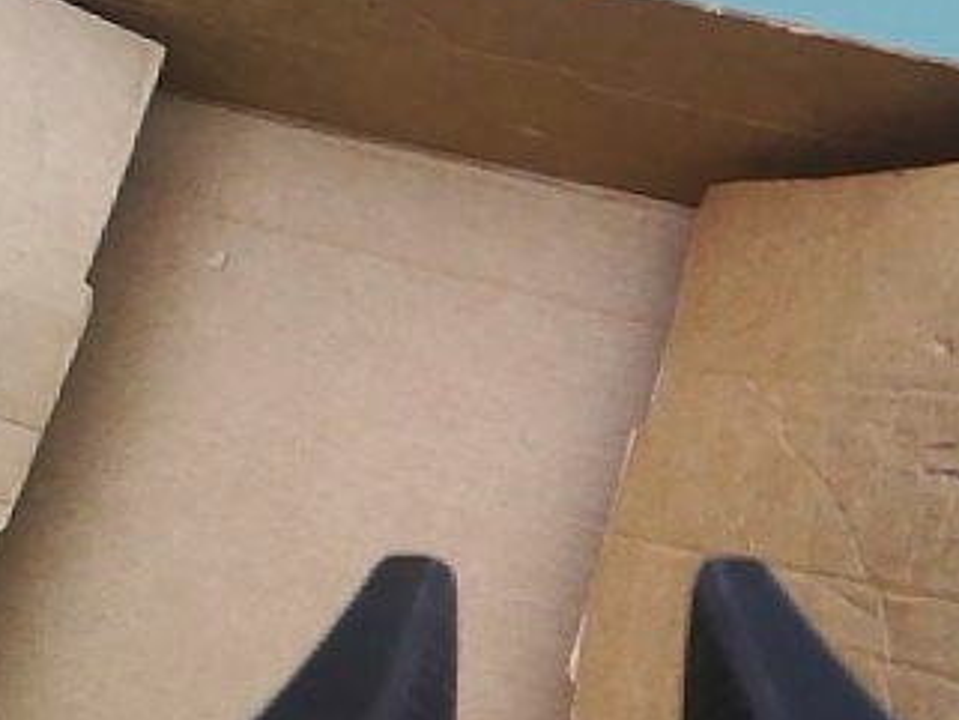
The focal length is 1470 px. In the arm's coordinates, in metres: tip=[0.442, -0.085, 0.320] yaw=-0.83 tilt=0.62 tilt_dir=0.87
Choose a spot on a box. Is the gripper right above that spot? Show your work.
Box: at (539, 276)
Where the gripper would land: (639, 661)
Offset right in the picture ≈ -0.028 m
Offset up in the picture ≈ 0.096 m
Picture right, in the arm's axes = (cos(yaw), sin(yaw)) = (cos(-0.83), sin(-0.83)) = (0.675, -0.738)
Picture up, in the arm's axes = (-sin(yaw), cos(yaw)) = (0.738, 0.675)
Move = offset right × picture right + offset up × picture up = -0.028 × (0.675, -0.738) + 0.096 × (0.738, 0.675) = (0.052, 0.085) m
Goal = tip + move = (0.442, -0.085) + (0.052, 0.085) = (0.494, 0.000) m
Length of the move = √(0.052² + 0.085²) = 0.100 m
Lined up (within 0.02 m)? 0.100 ≥ 0.02, so no
